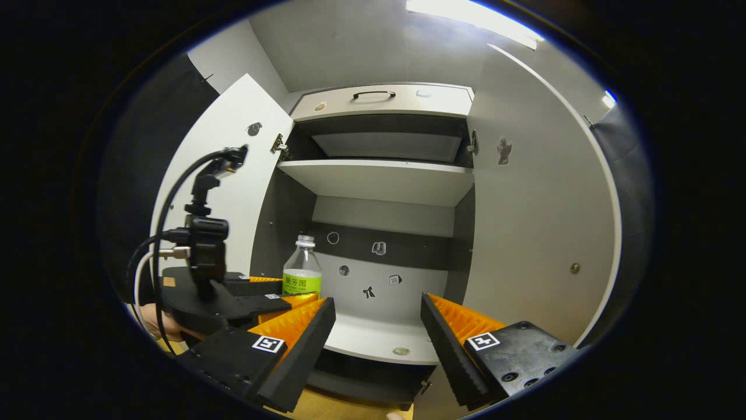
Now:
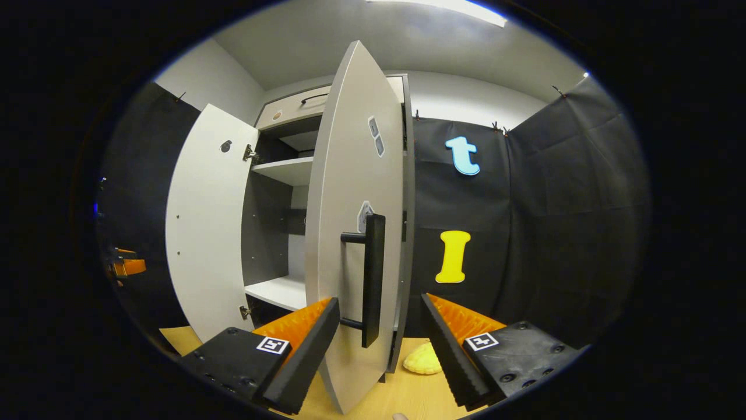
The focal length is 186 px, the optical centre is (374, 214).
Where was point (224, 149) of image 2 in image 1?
[251, 132]
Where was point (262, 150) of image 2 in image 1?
[292, 145]
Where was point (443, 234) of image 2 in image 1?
hidden
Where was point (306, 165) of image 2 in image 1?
[354, 169]
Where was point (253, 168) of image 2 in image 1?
[279, 163]
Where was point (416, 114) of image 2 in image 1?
hidden
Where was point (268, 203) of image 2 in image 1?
[289, 211]
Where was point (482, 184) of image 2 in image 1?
hidden
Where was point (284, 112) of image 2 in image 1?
[329, 105]
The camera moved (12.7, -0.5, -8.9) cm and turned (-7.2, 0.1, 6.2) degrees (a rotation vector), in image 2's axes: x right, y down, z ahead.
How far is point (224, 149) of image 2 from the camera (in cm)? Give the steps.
Match in image 1: (251, 132)
Lens distortion: too large to triangulate
Estimated depth ≈ 36.8 cm
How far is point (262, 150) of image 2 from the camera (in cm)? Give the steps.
Match in image 1: (292, 145)
Lens distortion: too large to triangulate
Estimated depth ≈ 53.0 cm
